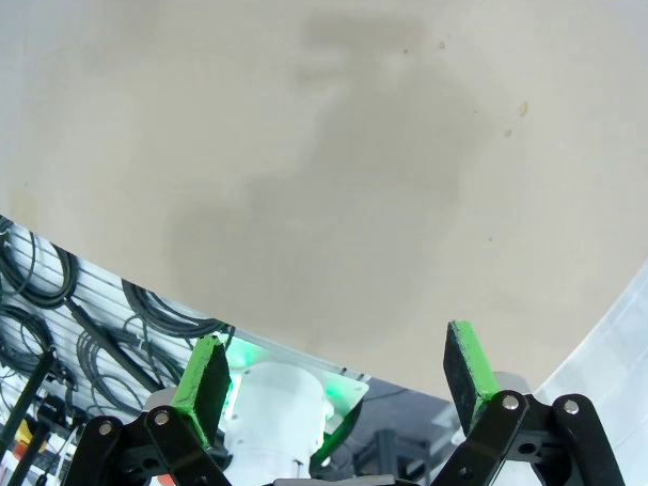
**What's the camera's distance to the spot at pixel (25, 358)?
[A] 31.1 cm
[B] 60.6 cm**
[B] 60.6 cm

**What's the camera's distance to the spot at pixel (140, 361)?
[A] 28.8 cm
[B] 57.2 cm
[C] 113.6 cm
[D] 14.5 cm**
[B] 57.2 cm

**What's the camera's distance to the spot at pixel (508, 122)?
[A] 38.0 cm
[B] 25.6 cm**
[B] 25.6 cm

